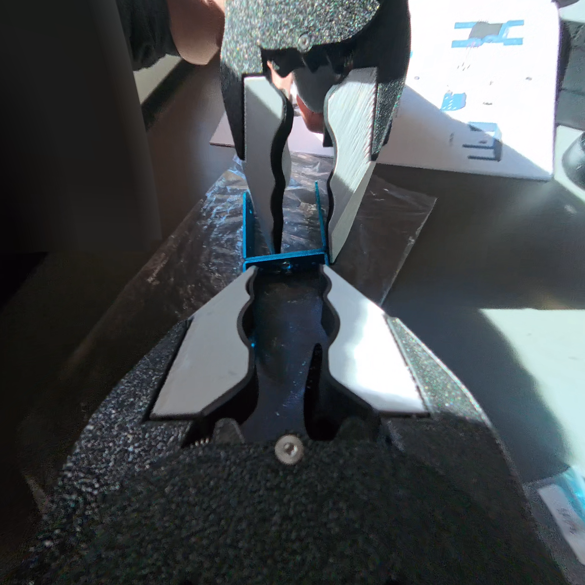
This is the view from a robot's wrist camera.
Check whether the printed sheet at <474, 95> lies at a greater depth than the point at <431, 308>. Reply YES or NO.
YES
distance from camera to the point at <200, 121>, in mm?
253 mm
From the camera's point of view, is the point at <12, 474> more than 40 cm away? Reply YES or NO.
NO
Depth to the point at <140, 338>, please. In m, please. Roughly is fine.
0.18 m
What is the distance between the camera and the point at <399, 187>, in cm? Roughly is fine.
20 cm
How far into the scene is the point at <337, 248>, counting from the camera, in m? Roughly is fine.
0.16 m
